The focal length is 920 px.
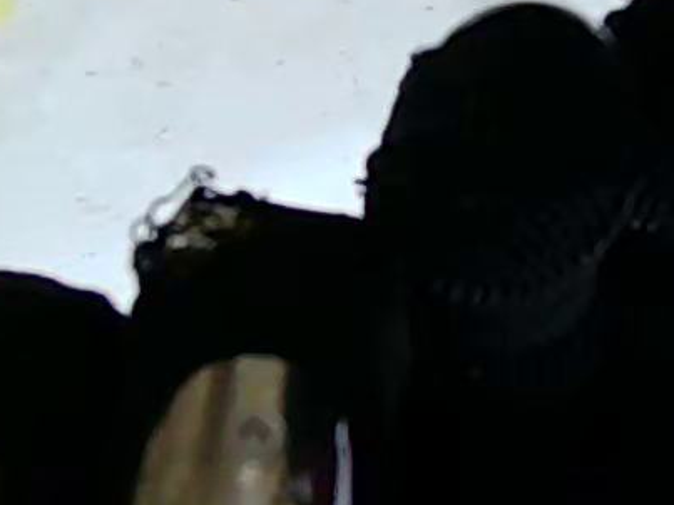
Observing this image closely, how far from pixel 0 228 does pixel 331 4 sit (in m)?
0.270

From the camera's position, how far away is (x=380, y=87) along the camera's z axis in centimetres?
62.8

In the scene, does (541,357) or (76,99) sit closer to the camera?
(541,357)

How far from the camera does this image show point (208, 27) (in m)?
0.577

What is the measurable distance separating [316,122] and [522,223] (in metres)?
0.531

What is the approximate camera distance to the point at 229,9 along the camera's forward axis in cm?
58.8

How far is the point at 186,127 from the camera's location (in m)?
0.549

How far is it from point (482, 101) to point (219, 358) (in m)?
0.031

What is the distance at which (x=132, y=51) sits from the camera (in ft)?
1.792

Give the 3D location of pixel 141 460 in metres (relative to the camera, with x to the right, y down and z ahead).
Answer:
(-0.013, 0.014, 0.065)

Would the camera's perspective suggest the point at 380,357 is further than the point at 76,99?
No

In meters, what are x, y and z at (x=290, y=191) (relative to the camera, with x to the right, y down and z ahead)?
(-0.027, -0.039, 0.571)

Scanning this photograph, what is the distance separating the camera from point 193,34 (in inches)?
22.42

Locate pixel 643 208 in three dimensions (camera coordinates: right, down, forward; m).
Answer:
(0.026, -0.004, 0.076)

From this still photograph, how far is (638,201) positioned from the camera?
7.6 centimetres

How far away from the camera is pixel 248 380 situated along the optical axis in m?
0.066

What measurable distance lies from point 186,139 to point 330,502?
1.636ft

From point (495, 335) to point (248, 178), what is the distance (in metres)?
0.493

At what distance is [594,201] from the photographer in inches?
2.89

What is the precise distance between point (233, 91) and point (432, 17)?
0.602ft
